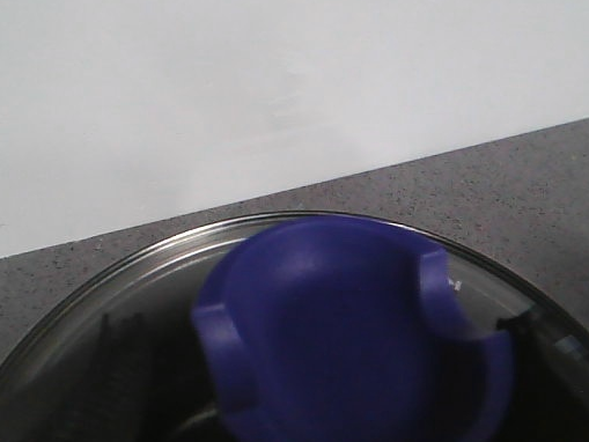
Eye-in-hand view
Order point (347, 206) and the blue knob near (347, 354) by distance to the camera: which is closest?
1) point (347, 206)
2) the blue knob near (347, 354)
2) the blue knob near (347, 354)
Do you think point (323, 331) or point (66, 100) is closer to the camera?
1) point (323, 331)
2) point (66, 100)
1) point (323, 331)
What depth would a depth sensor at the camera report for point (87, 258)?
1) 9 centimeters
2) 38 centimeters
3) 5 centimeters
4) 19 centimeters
2) 38 centimeters
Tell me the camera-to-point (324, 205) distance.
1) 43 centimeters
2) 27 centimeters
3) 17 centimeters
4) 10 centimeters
1) 43 centimeters
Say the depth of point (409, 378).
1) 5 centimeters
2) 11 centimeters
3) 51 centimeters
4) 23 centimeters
2) 11 centimeters
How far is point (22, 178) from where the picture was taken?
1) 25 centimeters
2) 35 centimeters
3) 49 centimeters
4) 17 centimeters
2) 35 centimeters
